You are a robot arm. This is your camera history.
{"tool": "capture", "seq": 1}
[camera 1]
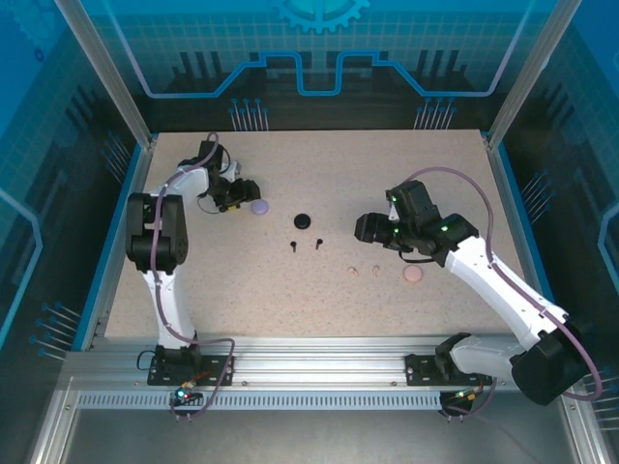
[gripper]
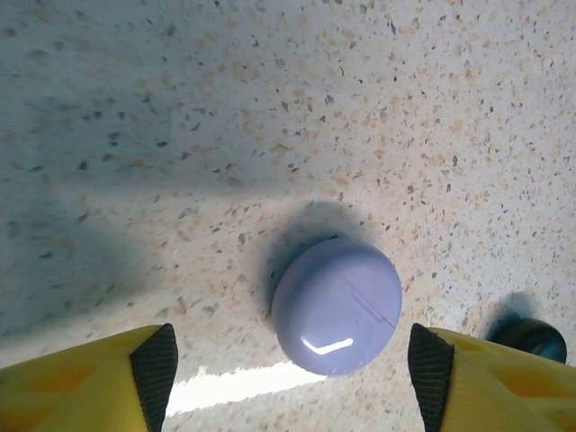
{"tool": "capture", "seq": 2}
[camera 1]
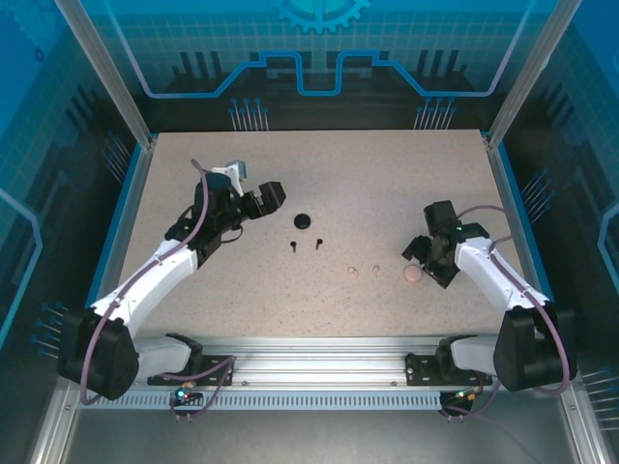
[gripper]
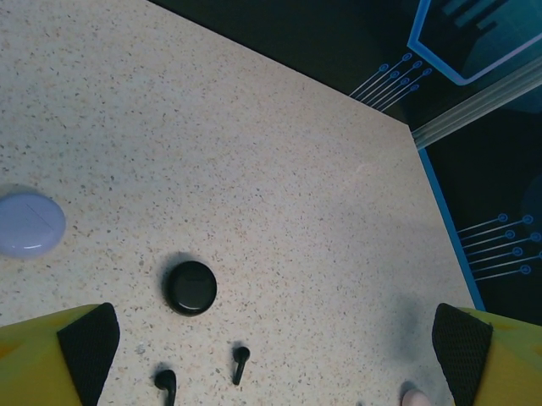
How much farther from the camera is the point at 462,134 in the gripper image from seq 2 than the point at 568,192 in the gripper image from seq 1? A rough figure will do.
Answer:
583 mm.
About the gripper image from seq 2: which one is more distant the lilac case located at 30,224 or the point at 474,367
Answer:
The lilac case located at 30,224.
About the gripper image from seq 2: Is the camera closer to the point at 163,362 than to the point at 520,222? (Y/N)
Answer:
Y.
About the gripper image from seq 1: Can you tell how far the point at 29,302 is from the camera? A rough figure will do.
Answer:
Approx. 94 mm.
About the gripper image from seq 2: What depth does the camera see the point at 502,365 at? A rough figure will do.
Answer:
Approx. 67 mm.
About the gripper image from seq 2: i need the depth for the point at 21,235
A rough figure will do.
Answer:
Approx. 229 mm.
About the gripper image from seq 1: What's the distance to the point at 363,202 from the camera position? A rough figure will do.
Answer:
Approx. 135 mm.
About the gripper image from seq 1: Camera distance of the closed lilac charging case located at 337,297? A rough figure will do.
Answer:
Approx. 112 mm.
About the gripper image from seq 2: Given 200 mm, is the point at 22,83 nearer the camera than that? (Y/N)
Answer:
N.
